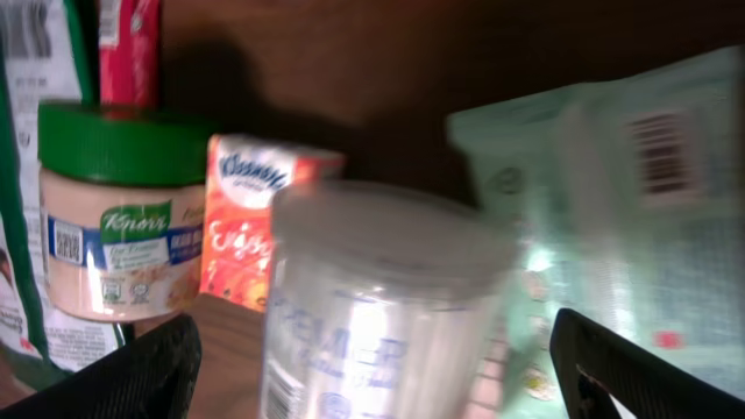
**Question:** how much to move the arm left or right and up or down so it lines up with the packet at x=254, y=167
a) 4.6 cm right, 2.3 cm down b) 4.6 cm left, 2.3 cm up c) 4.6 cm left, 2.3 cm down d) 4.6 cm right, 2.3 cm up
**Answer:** b

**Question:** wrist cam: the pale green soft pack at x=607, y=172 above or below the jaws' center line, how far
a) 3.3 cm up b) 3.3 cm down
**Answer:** a

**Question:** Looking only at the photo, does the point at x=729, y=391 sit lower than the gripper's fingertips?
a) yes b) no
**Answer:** a

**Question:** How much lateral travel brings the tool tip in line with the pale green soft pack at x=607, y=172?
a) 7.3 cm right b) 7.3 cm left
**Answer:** a

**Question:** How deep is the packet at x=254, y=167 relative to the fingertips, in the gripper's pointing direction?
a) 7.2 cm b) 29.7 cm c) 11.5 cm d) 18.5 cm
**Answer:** a

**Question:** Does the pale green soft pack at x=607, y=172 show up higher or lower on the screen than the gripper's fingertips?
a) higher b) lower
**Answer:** a

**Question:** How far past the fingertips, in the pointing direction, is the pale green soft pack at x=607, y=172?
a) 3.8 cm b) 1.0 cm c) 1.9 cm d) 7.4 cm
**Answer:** a

